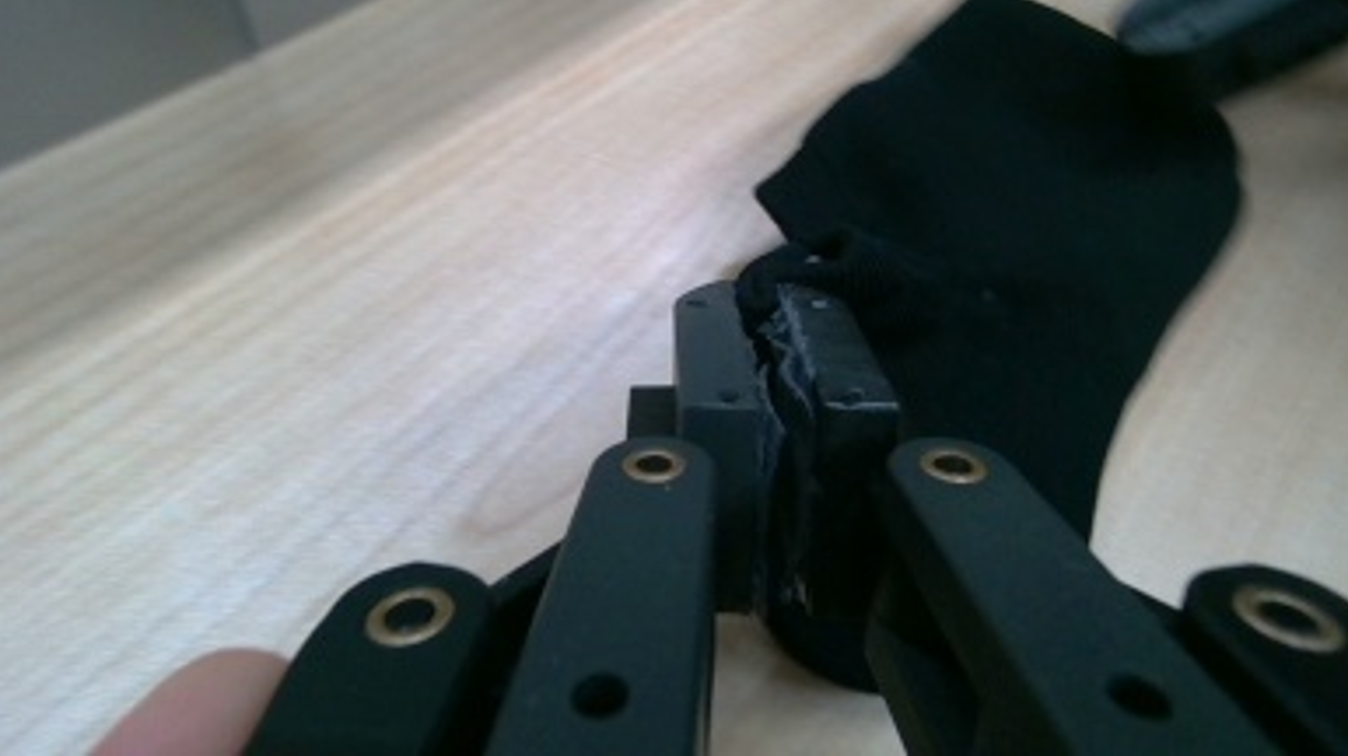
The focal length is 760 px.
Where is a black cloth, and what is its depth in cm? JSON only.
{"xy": [992, 204], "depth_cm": 15.7}
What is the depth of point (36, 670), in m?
0.097
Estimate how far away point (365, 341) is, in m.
0.125
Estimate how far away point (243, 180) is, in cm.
13.4
